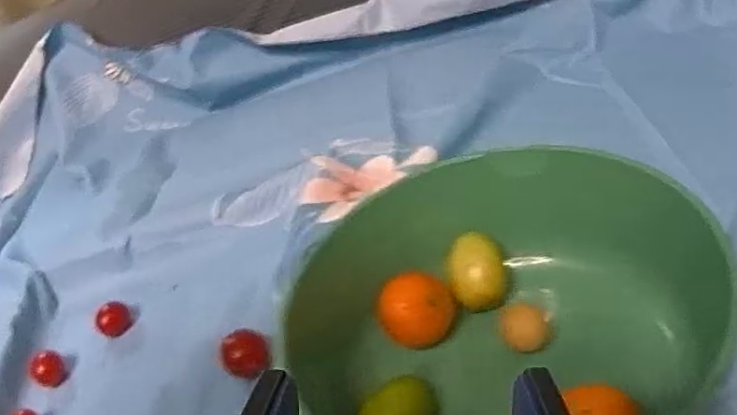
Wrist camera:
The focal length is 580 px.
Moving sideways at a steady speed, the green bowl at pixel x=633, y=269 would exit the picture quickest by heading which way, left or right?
right

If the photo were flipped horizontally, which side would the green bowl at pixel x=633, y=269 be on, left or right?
left

